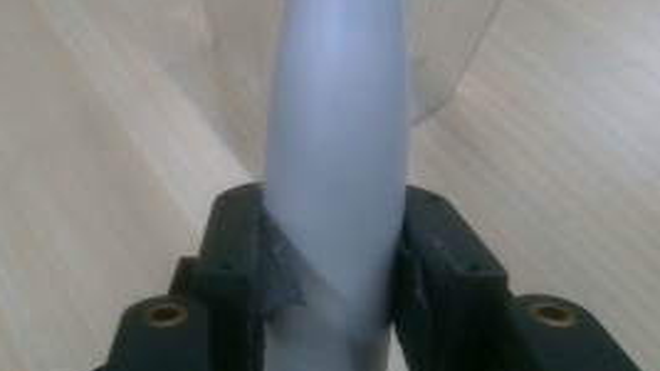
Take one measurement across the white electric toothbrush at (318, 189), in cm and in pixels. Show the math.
Actual span ≈ 2.3 cm
Edge pixels: (266, 186), (405, 194)
Span in pixels = √((405 − 266)² + (194 − 186)²) = 139 px
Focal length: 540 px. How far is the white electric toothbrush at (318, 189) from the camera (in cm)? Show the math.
Depth = focal length × actual span / span in pixels = 540 × 2.3 / 139 = 8.9 cm
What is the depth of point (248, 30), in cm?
21.4
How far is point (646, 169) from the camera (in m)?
0.237
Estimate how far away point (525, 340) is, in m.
0.063
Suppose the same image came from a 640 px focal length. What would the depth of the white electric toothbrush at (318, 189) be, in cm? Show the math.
Depth = focal length × actual span / span in pixels = 640 × 2.3 / 139 = 10.6 cm
